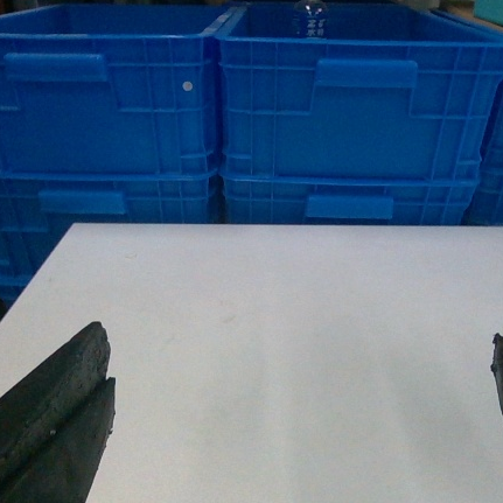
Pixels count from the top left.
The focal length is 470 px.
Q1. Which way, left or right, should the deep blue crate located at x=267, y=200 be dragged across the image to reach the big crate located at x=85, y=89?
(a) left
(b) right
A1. (a)

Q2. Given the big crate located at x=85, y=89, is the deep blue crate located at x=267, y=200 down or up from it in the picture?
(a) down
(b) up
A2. (a)

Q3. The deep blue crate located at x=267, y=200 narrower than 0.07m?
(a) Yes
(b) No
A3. (a)

